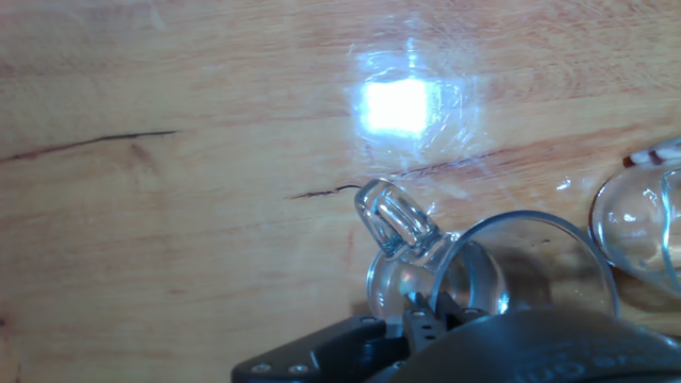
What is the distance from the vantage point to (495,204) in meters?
0.348

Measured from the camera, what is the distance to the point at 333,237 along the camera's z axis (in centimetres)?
36.6

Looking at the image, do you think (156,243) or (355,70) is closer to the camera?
(355,70)

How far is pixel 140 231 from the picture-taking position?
38.8 cm

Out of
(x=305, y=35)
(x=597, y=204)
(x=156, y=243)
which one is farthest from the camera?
(x=156, y=243)

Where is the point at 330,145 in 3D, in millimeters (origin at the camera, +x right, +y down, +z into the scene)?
(-13, -37, 363)

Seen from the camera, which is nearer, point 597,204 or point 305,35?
point 597,204

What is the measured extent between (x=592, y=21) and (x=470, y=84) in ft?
0.298

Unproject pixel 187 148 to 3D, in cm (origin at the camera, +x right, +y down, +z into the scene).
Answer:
(-12.6, -3.6, 38.0)

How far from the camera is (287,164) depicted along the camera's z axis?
369mm

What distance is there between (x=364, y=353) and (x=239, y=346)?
0.919 feet

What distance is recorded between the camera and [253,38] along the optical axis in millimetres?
369

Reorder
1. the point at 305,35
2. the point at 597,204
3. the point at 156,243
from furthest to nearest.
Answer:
the point at 156,243 → the point at 305,35 → the point at 597,204

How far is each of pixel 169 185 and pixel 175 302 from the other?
3.69 inches

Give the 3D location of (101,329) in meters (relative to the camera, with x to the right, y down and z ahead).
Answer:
(-0.202, 0.111, 0.397)

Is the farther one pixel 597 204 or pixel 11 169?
pixel 11 169

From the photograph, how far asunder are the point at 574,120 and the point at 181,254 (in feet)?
1.020

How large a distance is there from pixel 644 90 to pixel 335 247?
0.795 ft

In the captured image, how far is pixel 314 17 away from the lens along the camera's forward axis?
1.187ft

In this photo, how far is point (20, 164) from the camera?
40.1 cm

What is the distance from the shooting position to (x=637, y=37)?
330mm

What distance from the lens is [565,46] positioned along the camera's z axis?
0.337 meters
